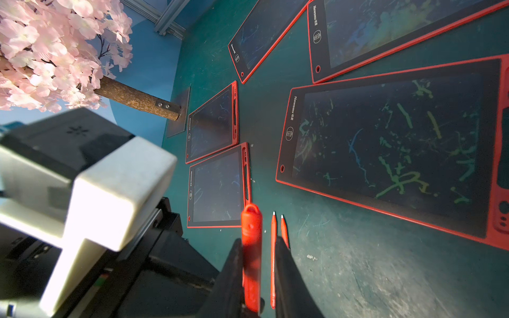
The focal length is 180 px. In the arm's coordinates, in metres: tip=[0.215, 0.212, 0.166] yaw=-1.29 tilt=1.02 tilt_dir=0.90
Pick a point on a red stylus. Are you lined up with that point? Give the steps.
Red stylus: at (251, 219)
Going straight down, the gripper lands at: (350, 229)
Gap right in the picture ~ 0.013 m (measured parallel to the ground, though from here the point appears left of the landing spot)
Gap up in the picture ~ 0.016 m
Picture right, in the arm's axes = (cos(yaw), sin(yaw)) = (cos(-1.29), sin(-1.29)) = (0.277, -0.961)
Picture up, in the arm's axes = (-sin(yaw), cos(yaw)) = (0.961, 0.277)
Move = gap right * picture right + gap up * picture up = 0.013 * (0.277, -0.961) + 0.016 * (0.961, 0.277) = (0.019, -0.008) m
Goal = tip + move = (0.215, 0.212) + (0.019, -0.008) = (0.234, 0.204) m
Length of the move = sqrt(0.019**2 + (-0.008)**2) = 0.021 m
Lined up (within 0.02 m)? 0.021 >= 0.02, so no
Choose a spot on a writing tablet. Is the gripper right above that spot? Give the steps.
Writing tablet: at (391, 142)
Going straight down, the gripper lands at: (350, 229)
Gap right in the picture ~ 0.053 m
Gap up in the picture ~ 0.084 m
Picture right, in the arm's axes = (cos(yaw), sin(yaw)) = (cos(-1.29), sin(-1.29)) = (0.277, -0.961)
Picture up, in the arm's axes = (-sin(yaw), cos(yaw)) = (0.961, 0.277)
Move = gap right * picture right + gap up * picture up = 0.053 * (0.277, -0.961) + 0.084 * (0.961, 0.277) = (0.095, -0.028) m
Goal = tip + move = (0.215, 0.212) + (0.095, -0.028) = (0.310, 0.184) m
Length of the move = sqrt(0.095**2 + (-0.028)**2) = 0.099 m
Lined up (within 0.02 m)? 0.099 >= 0.02, so no
